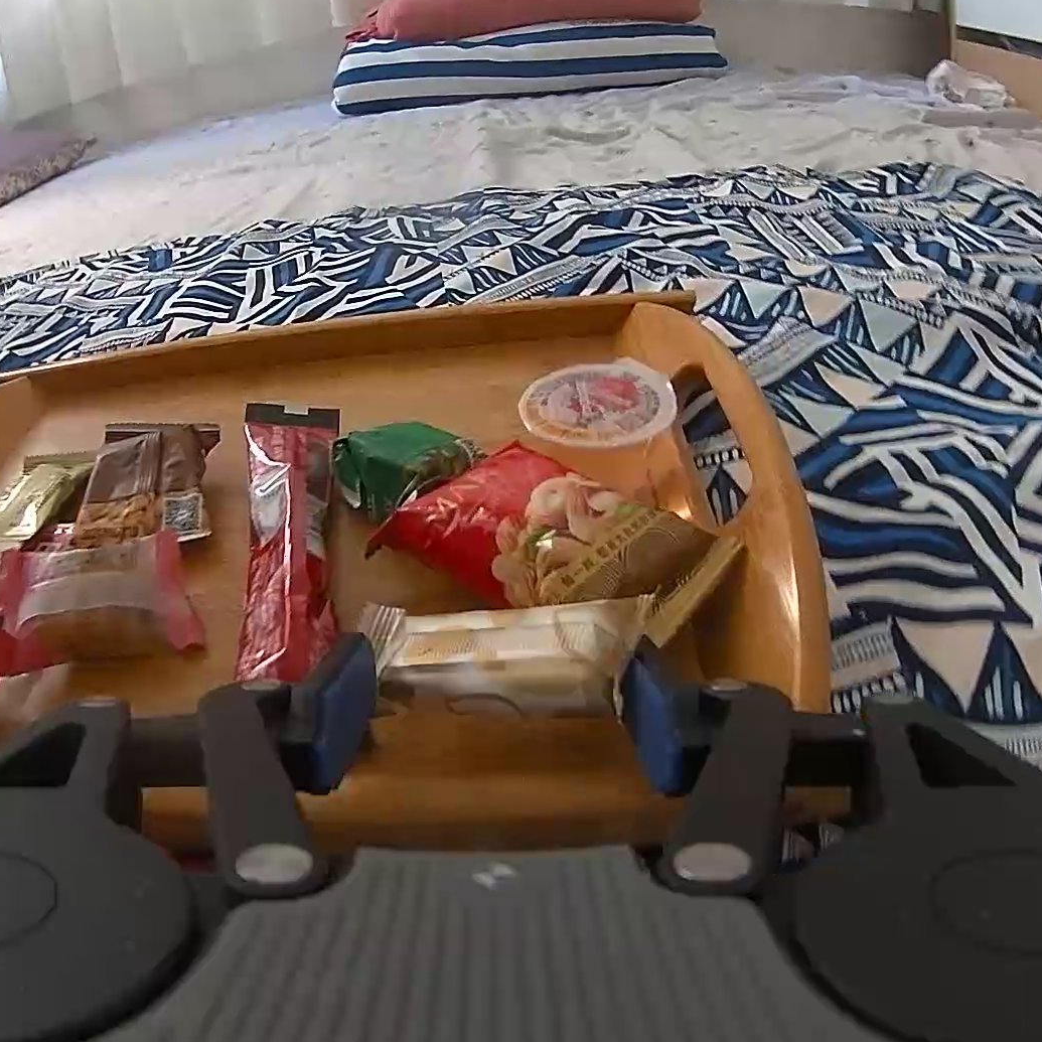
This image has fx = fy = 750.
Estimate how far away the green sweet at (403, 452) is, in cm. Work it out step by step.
Real span ≈ 3.8 cm
Edge pixels: (342, 491), (441, 429)
Apparent span = sqrt((441 - 342)^2 + (491 - 429)^2) = 117 px
Distance from the camera = focal length * real span / apparent span = 750 * 3.8 / 117 = 24.4 cm
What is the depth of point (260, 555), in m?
0.221
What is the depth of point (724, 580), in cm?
19.6
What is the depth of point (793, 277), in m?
0.405
